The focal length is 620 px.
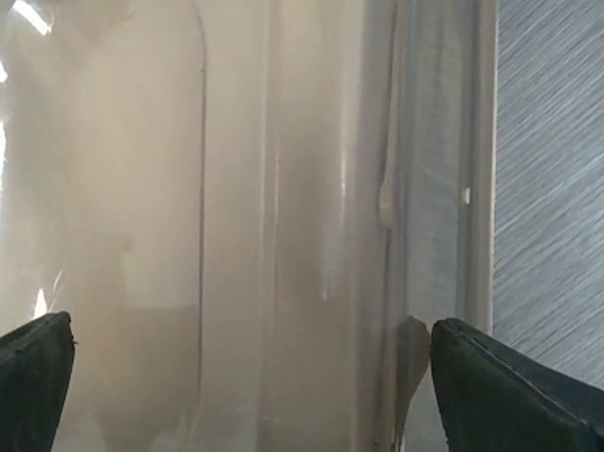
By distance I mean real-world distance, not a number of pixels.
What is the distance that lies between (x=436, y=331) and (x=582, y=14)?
226 millimetres

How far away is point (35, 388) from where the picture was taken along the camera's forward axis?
4.75 inches

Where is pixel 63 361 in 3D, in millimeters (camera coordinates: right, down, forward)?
(-56, 32, 139)

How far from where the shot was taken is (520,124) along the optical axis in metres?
0.31

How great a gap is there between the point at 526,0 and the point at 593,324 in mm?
160

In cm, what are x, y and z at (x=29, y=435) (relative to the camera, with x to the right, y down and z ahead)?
(-5.4, 4.2, 11.7)

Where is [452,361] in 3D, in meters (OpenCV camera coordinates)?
(0.032, 0.029, 0.134)

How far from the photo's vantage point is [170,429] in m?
0.15

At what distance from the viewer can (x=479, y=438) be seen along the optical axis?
0.12 metres

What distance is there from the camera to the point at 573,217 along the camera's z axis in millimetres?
304

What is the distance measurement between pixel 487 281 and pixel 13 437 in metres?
0.24

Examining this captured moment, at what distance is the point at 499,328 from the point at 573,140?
9.7 centimetres

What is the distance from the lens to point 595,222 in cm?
30.0

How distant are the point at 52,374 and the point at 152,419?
0.102 feet

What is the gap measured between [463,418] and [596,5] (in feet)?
0.83

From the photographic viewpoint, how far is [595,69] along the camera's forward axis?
304mm

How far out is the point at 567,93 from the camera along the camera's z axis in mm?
307

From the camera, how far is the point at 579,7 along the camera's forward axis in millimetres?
307
